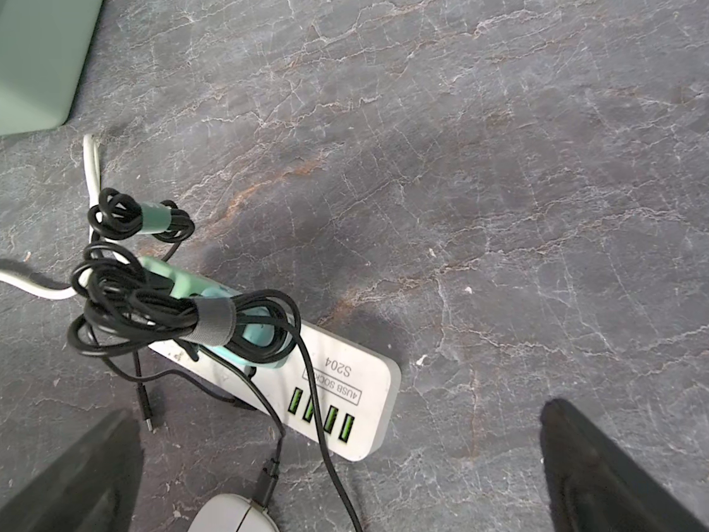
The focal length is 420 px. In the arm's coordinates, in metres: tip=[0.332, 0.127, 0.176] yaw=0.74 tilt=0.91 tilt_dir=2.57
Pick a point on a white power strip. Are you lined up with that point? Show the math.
White power strip: pixel (355, 374)
Going straight down, the gripper lands at: (426, 418)
Offset right in the image ≈ -0.033 m
Offset up in the image ≈ 0.020 m
Image right, in the arm's axes = (cos(yaw), sin(yaw)) = (cos(0.74), sin(0.74)) = (0.738, 0.674)
Image up, in the arm's axes = (-sin(yaw), cos(yaw)) = (-0.674, 0.738)
Move = offset right × image right + offset up × image up = -0.033 × (0.738, 0.674) + 0.020 × (-0.674, 0.738) = (-0.038, -0.007) m
Goal = tip + move = (0.332, 0.127) + (-0.038, -0.007) = (0.294, 0.120) m
Length of the move = √((-0.038)² + (-0.007)²) = 0.039 m
Lined up (within 0.02 m)? 0.039 ≥ 0.02, so no
